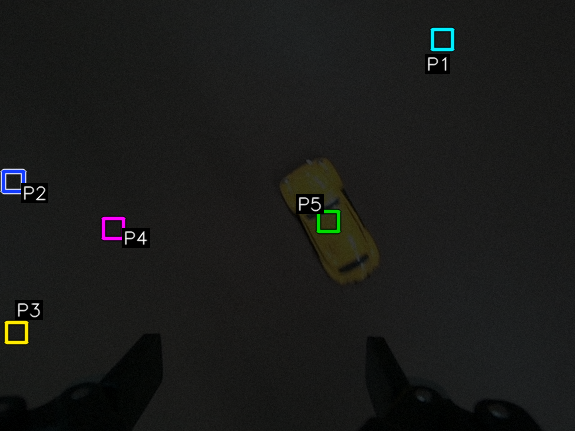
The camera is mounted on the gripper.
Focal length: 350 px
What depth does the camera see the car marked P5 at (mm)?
265 mm
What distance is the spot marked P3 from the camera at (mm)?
319 mm
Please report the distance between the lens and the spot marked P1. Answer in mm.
272 mm
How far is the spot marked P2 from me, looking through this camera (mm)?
305 mm
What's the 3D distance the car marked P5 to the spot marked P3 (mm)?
305 mm
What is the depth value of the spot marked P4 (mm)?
304 mm
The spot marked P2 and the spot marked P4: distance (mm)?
99 mm
